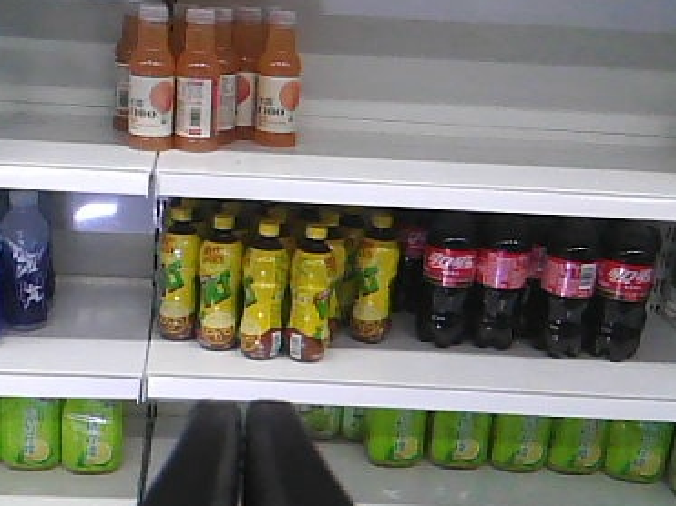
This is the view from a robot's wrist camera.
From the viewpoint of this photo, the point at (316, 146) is 1.37 m away.
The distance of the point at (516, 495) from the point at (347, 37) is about 0.80 m.
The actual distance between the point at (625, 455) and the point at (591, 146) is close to 0.52 m.
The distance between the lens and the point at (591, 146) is 1.55 m.
